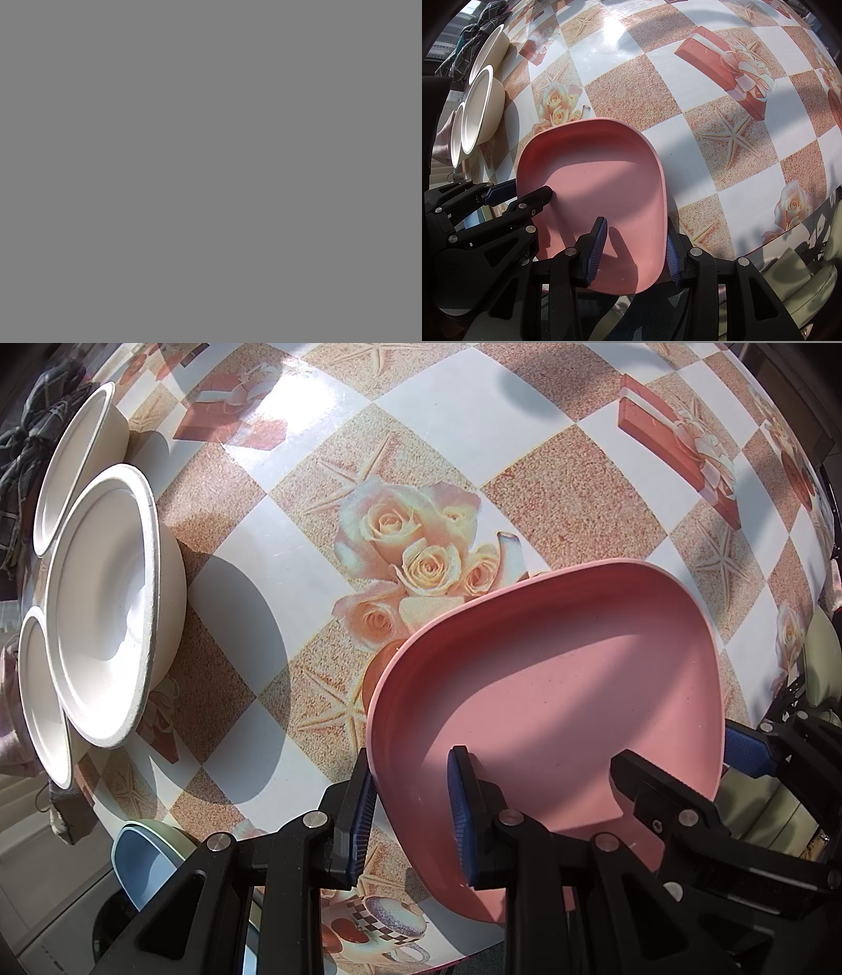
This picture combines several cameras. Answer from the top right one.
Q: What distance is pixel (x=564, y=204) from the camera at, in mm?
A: 138 millimetres.
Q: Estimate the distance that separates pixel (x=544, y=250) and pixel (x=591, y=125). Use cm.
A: Best guess: 12.9 centimetres.
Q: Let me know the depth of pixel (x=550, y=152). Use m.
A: Close to 0.131 metres.
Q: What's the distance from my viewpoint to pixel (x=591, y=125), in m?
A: Depth: 0.107 metres.
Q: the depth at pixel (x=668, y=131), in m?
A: Its depth is about 0.113 metres.
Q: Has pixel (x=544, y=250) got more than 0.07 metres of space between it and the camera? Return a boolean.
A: True
